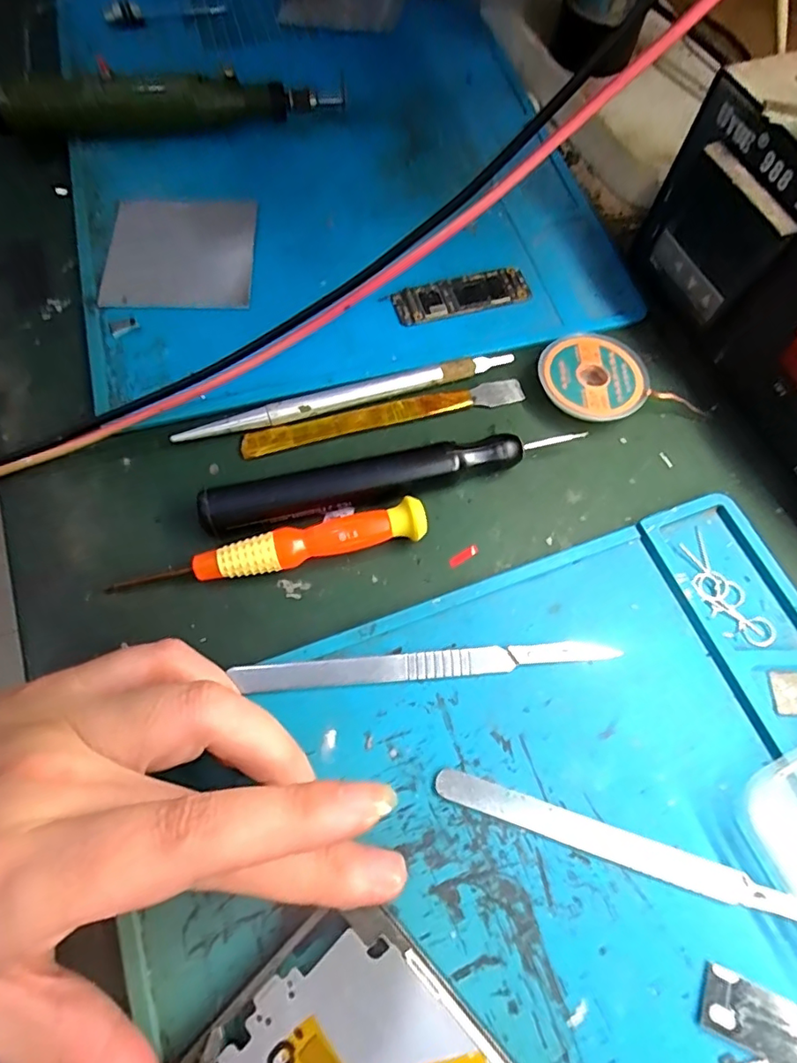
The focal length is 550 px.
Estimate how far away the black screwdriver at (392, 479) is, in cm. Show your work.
Edges: (198, 515), (583, 437)
True size parallel to the image plane ≈ 15.2 cm
Size in the image = √((583 − 198)² + (515 − 437)²) = 393 px
Depth = focal length × true size / size in the image = 550 × 15.2 / 393 = 21.3 cm
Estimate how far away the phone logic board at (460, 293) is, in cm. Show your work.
Edges: (394, 310), (526, 282)
True size parallel to the image plane ≈ 6.2 cm
Size in the image = √((526 − 394)² + (310 − 282)²) = 135 px
Depth = focal length × true size / size in the image = 550 × 6.2 / 135 = 25.3 cm
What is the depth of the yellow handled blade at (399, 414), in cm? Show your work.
Edges: (240, 446), (521, 387)
True size parallel to the image plane ≈ 12.1 cm
Size in the image = √((521 − 240)² + (446 − 387)²) = 287 px
Depth = focal length × true size / size in the image = 550 × 12.1 / 287 = 23.2 cm
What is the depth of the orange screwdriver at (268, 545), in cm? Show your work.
Edges: (108, 588), (427, 516)
True size parallel to the image plane ≈ 12.0 cm
Size in the image = √((427 − 108)² + (588 − 516)²) = 327 px
Depth = focal length × true size / size in the image = 550 × 12.0 / 327 = 20.2 cm
